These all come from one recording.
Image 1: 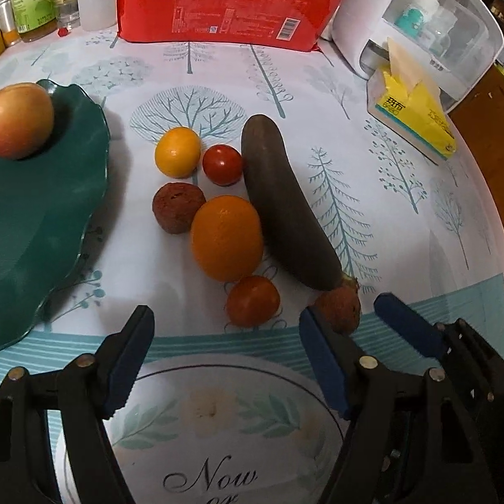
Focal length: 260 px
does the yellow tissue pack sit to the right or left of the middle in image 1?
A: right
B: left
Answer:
A
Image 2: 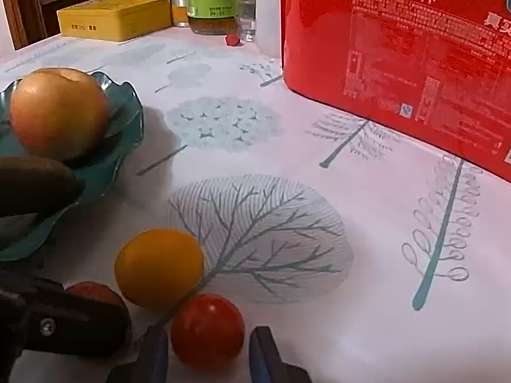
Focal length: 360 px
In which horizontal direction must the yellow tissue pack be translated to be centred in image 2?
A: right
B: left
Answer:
A
